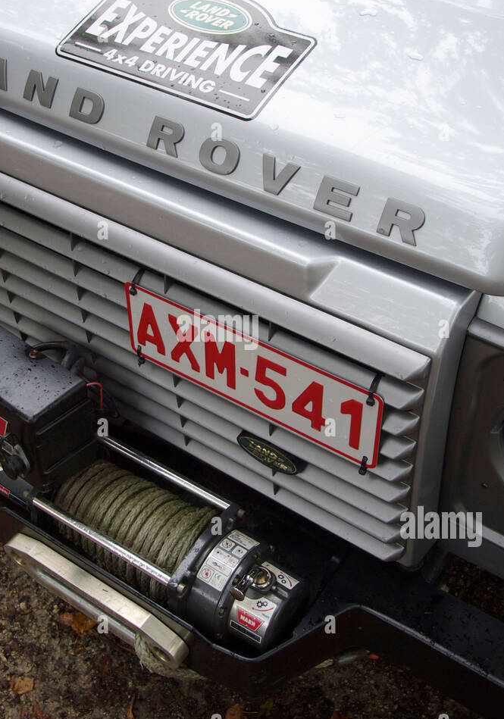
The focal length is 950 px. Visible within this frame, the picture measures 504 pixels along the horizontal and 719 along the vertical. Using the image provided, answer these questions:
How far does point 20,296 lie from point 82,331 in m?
0.17

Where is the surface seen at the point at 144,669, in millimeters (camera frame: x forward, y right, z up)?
(2609, -298, -859)

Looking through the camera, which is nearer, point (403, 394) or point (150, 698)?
point (403, 394)

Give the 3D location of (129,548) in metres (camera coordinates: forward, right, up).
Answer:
(2.07, -0.27, -0.41)

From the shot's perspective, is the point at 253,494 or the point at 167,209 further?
the point at 253,494

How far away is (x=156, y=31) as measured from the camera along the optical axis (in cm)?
183

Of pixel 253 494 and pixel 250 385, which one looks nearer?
pixel 250 385

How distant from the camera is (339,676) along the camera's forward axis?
261 centimetres

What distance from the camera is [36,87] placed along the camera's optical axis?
187 centimetres

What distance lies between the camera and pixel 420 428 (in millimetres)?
1633

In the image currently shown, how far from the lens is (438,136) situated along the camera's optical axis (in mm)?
1600

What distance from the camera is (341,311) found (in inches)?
62.7

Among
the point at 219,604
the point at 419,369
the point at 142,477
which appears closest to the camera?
the point at 419,369

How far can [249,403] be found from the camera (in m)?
1.81

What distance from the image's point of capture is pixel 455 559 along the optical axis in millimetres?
2701

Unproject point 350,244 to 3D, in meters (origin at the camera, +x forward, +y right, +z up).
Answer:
(1.63, 0.17, 0.20)

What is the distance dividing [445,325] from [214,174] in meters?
0.50

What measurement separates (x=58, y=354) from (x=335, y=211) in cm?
80

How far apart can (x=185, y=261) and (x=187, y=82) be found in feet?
1.11

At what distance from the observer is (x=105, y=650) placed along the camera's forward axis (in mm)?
2648

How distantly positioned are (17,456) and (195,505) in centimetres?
41

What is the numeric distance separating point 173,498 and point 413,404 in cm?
74

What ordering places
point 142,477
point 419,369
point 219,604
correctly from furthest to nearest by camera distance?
point 142,477, point 219,604, point 419,369
